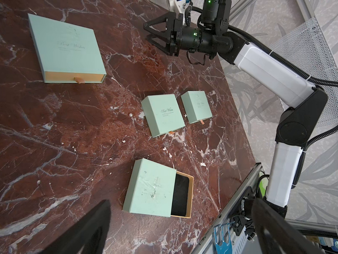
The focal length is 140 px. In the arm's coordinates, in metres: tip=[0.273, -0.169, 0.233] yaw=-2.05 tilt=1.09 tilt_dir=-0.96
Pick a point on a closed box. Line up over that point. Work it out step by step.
Closed box: pixel (163, 115)
Going straight down, the gripper lands at: (95, 201)
Error right in the image ≈ 0.101 m
Error up in the image ≈ 0.176 m
Image right, in the arm's axes = (cos(yaw), sin(yaw)) = (cos(-2.05), sin(-2.05)) = (-0.461, -0.887)
Image up, in the arm's axes = (-sin(yaw), cos(yaw)) = (0.887, -0.461)
Move = error right · image right + error up · image up = 0.101 · (-0.461, -0.887) + 0.176 · (0.887, -0.461) = (0.110, -0.171) m
New position = tip + move = (0.273, -0.169) + (0.110, -0.171) = (0.383, -0.340) m
Distance to move = √(0.110² + (-0.171)²) = 0.203 m
Lined up already (within 0.02 m)? 0.203 ≥ 0.02, so no
